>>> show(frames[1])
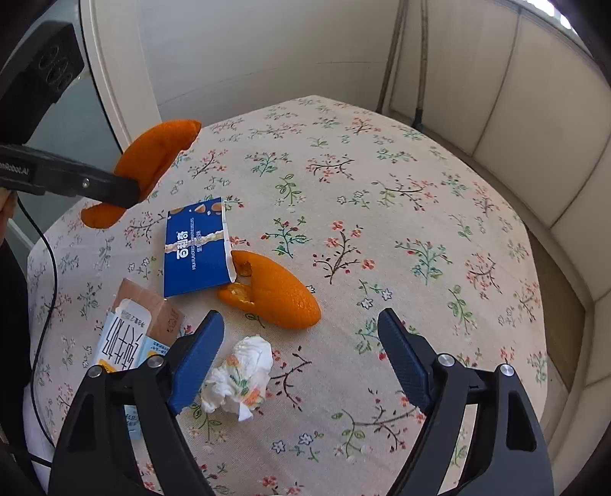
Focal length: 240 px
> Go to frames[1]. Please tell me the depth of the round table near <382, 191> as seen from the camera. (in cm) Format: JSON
{"answer_cm": 23.1}
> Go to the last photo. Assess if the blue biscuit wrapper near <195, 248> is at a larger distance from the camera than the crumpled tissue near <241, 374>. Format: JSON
{"answer": true}
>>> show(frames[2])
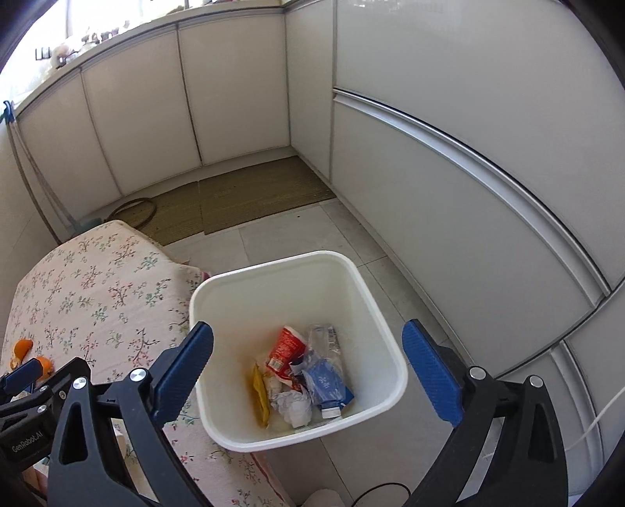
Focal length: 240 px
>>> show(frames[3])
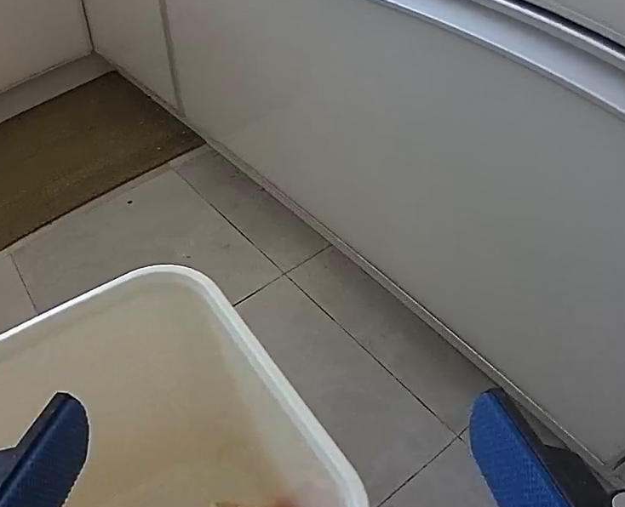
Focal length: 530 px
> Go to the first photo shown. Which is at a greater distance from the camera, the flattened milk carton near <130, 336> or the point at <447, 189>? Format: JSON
{"answer": "point at <447, 189>"}
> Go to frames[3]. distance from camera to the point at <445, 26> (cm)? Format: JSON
{"answer_cm": 32.5}
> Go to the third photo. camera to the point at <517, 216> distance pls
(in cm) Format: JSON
{"answer_cm": 36.6}
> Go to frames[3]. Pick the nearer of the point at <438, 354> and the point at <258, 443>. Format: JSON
{"answer": "point at <258, 443>"}
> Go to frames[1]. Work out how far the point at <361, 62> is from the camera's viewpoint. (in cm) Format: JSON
{"answer_cm": 54.9}
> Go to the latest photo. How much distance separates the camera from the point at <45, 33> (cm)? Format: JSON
{"answer_cm": 87.4}
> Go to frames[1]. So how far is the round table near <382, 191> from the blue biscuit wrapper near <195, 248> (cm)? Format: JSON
{"answer_cm": 18.9}
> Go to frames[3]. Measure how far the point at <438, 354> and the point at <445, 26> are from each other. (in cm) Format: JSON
{"answer_cm": 38.2}
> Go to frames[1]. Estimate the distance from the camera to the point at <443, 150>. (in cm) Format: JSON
{"answer_cm": 27.8}
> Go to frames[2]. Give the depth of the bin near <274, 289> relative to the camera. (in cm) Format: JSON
{"answer_cm": 34.4}
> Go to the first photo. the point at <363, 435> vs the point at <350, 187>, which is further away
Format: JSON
{"answer": "point at <350, 187>"}
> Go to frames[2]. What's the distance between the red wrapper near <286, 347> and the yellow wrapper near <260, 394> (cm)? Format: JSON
{"answer_cm": 10.6}
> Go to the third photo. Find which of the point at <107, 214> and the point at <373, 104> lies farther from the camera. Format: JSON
{"answer": "point at <107, 214>"}
